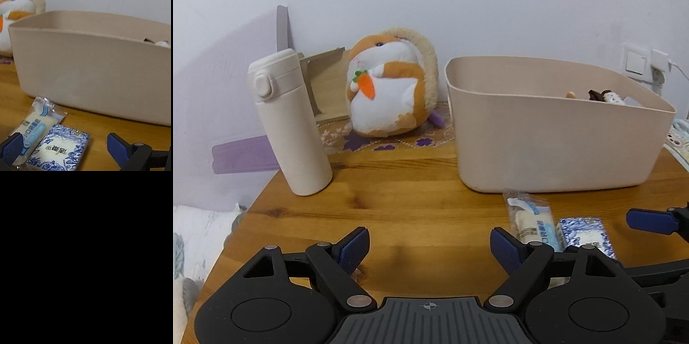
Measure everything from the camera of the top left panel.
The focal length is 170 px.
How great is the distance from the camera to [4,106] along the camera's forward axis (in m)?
0.253

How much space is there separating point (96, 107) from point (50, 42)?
0.351 ft

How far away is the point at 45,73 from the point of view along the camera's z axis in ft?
0.739

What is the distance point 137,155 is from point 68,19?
349 millimetres

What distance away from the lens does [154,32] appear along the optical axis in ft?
1.115

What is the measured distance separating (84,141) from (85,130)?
0.042 meters

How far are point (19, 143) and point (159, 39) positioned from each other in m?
0.341

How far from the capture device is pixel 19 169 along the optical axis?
159 millimetres

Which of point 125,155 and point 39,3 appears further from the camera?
point 39,3

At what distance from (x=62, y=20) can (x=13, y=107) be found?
0.737ft

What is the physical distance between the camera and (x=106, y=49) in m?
0.181

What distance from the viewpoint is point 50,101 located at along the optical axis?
0.838 ft

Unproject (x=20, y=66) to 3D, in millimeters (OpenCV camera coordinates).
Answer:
(-93, -29, 236)

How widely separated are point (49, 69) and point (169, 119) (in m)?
0.177

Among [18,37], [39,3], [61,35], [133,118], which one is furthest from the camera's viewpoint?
[39,3]

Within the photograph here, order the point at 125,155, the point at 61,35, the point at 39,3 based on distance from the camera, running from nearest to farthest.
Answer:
the point at 125,155, the point at 61,35, the point at 39,3

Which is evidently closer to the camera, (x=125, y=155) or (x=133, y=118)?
(x=125, y=155)

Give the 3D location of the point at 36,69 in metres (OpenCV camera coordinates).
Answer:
(-0.065, -0.023, 0.226)

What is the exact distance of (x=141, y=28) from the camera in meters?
0.346

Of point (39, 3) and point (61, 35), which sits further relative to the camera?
point (39, 3)

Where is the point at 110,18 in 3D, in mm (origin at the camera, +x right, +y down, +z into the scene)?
(57, -145, 353)

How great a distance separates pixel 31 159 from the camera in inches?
6.06

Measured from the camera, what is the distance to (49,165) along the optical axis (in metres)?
0.149
